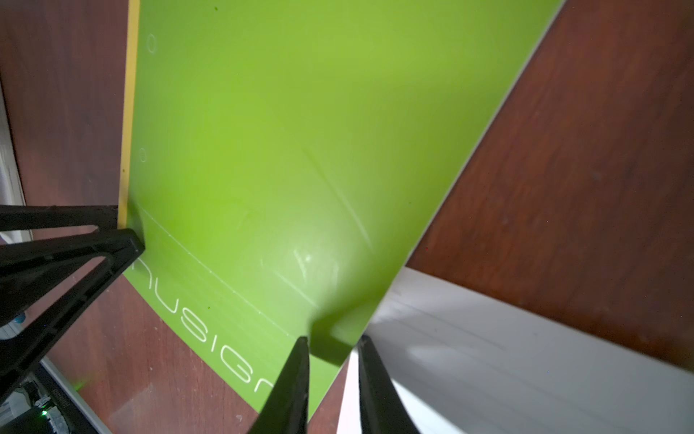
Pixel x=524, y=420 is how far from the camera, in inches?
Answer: Estimated at 3.0 inches.
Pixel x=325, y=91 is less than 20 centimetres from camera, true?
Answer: Yep.
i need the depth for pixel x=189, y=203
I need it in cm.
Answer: The camera is 11.9 centimetres from pixel x=189, y=203.
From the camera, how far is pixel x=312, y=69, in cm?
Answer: About 7.9 centimetres from the camera.
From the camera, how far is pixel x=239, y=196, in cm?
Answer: Roughly 10.4 centimetres from the viewpoint.
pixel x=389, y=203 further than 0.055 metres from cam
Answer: Yep.
